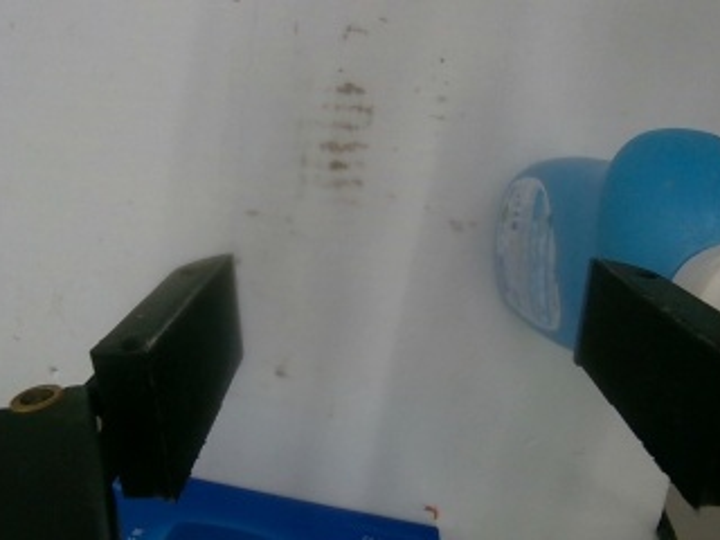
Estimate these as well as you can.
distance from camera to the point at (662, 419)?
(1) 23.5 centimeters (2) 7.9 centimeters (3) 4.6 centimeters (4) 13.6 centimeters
(2) 7.9 centimeters
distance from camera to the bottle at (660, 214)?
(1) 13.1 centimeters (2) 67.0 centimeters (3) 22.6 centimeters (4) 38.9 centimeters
(1) 13.1 centimeters
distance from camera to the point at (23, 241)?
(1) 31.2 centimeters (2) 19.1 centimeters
(1) 31.2 centimeters
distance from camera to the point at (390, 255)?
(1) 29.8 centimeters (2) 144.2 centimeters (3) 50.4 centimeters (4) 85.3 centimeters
(1) 29.8 centimeters
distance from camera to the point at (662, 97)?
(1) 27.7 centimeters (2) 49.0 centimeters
(1) 27.7 centimeters
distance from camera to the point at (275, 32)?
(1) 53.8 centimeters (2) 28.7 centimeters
(2) 28.7 centimeters
